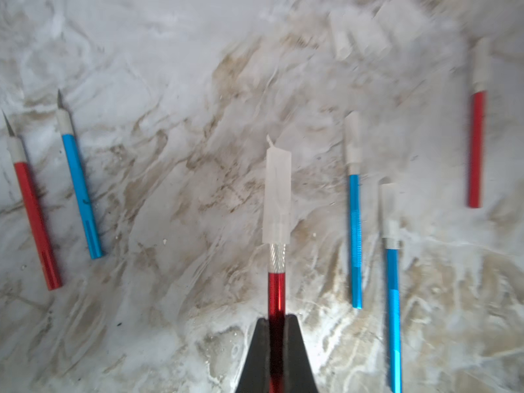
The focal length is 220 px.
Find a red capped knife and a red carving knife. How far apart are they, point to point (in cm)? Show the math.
Red capped knife: at (476, 146), depth ≈ 18.6 cm
Red carving knife: at (277, 292), depth ≈ 9.4 cm
Difference in the image plane ≈ 18.8 cm
Depth difference = 18.6 - 9.4 = 9.2 cm
Straight-line distance = √(difference in the image plane² + depth difference²) = √(18.8² + 9.2²) = 20.9 cm
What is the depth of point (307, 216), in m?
0.176
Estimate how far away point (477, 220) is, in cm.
18.3
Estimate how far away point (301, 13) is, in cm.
20.4
